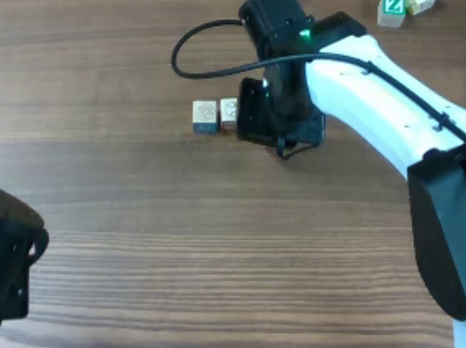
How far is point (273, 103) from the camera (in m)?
0.792
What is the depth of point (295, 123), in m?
0.799
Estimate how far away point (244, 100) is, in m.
0.837
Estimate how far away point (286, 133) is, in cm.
82.9
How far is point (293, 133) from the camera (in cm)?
83.3
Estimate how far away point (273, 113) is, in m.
0.800
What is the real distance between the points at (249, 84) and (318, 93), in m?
0.200
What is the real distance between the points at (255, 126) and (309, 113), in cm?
7.8
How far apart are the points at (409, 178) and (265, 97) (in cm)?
32.9
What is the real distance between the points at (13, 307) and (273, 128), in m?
0.381
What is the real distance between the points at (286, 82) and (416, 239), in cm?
20.3
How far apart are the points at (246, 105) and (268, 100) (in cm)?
4.2
